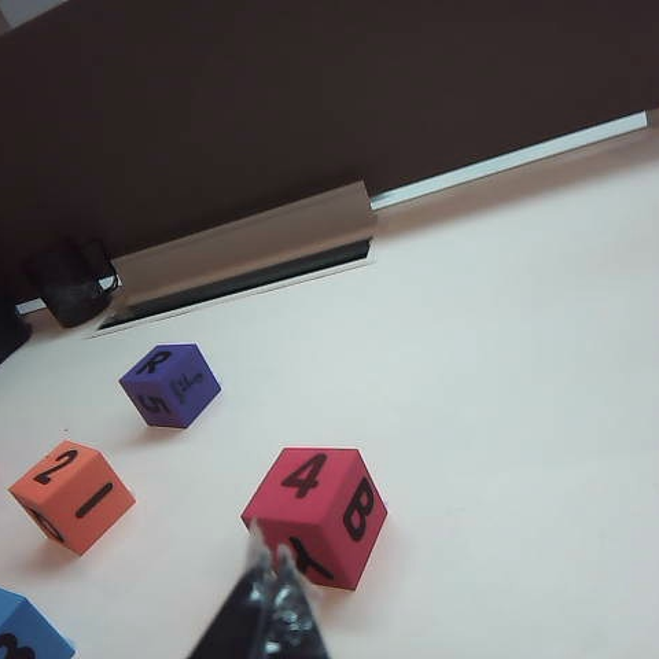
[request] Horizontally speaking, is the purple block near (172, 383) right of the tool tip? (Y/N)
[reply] N.
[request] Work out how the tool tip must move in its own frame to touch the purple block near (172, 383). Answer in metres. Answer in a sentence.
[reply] The hand-frame displacement from the fingertips to the purple block near (172, 383) is 0.127m left, 0.221m down and 0.343m forward.
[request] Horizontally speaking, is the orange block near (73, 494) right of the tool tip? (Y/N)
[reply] N.
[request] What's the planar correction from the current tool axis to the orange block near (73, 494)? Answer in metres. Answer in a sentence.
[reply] In the end effector's frame, pointing the fingers straight at the orange block near (73, 494) calls for a shift of 0.169m left and 0.234m down.
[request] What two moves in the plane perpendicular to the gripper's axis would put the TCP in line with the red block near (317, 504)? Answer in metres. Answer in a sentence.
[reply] Aligning the claw with the red block near (317, 504) in the gripper's frame takes 0.001m left and 0.155m down.
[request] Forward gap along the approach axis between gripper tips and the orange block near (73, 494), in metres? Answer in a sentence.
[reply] Along where the gripper points, the separation between its tips and the orange block near (73, 494) is 0.235m.
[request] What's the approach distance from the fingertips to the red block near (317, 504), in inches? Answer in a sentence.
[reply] The gripper's remaining advance to be level with the red block near (317, 504) is 6.1in.
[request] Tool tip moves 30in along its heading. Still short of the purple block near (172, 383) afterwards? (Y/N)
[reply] N.
